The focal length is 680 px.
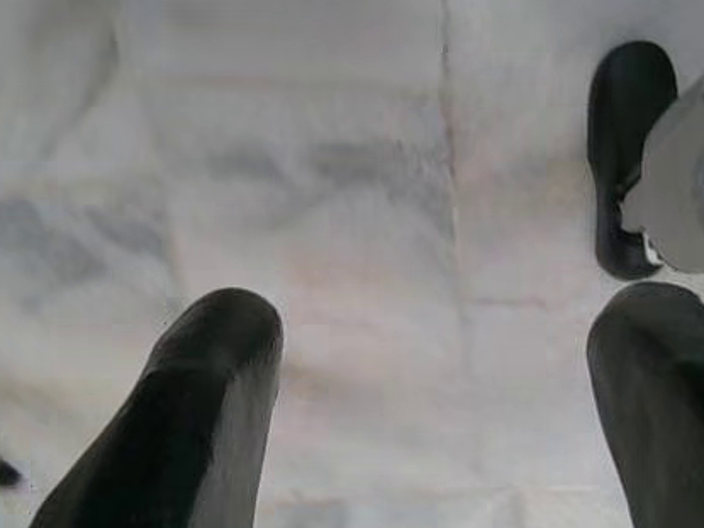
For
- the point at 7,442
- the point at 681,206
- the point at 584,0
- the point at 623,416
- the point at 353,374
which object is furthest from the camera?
the point at 7,442

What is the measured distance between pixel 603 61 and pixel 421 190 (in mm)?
180

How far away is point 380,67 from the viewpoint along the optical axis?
58.9cm

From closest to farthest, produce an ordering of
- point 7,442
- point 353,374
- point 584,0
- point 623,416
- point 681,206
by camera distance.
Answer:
point 623,416 < point 681,206 < point 584,0 < point 353,374 < point 7,442

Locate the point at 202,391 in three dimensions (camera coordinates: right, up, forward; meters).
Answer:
(-0.016, -0.013, 0.072)

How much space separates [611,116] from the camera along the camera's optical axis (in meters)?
0.54

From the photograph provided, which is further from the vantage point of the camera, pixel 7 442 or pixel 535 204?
pixel 7 442

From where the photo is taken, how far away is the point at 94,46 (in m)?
0.64

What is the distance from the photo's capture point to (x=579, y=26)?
55.0 cm

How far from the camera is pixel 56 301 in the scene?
70.4 cm

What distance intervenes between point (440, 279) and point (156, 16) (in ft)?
1.12

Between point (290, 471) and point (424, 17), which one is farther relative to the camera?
point (290, 471)

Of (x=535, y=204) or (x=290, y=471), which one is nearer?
(x=535, y=204)

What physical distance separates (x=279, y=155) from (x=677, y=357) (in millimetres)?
563

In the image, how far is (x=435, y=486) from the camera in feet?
2.14

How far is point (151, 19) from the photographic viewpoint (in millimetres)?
623

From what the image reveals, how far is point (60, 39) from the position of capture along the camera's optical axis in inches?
25.48

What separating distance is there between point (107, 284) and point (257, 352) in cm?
63.8

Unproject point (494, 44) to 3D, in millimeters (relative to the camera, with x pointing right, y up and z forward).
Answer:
(118, 179, 567)

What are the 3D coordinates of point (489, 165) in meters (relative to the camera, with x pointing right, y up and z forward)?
(0.118, 0.083, 0.586)

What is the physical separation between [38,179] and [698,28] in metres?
0.60

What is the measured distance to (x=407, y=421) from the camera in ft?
2.12

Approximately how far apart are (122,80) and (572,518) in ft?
1.92
